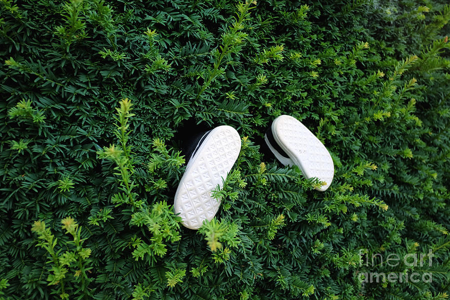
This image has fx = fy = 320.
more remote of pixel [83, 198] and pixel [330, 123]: pixel [330, 123]
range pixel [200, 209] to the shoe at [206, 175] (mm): 54
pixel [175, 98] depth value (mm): 547
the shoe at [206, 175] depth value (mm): 516
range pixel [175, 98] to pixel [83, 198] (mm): 216
